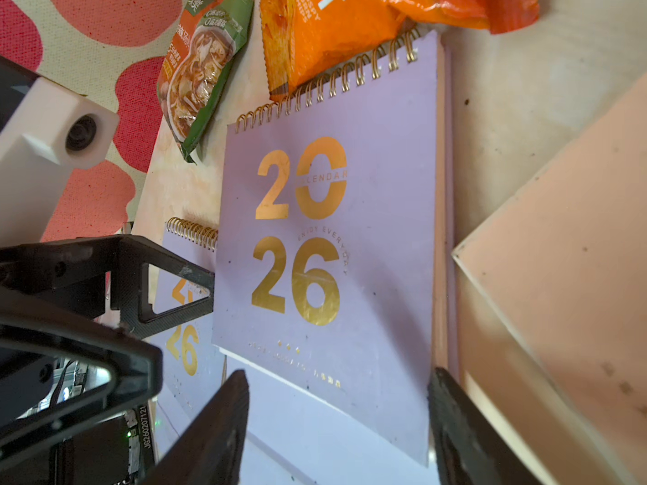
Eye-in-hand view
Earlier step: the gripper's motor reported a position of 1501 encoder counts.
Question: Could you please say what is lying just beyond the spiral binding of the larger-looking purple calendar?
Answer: Shiny snack packets

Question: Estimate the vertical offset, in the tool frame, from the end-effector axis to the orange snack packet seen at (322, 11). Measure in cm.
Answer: 10.1 centimetres up

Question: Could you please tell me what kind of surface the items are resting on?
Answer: A pale, light-coloured tabletop

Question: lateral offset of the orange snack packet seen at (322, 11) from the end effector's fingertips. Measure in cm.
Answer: 0.7 centimetres to the left

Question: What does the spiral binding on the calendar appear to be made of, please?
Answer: The spiral binding appears to be made of gold-coloured metal wire.

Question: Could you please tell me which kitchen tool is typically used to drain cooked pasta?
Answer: A colander

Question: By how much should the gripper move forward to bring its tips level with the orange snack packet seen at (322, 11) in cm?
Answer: roughly 9.0 centimetres

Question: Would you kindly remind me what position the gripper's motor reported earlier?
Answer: The gripper's motor reported a position of 1501 encoder counts.

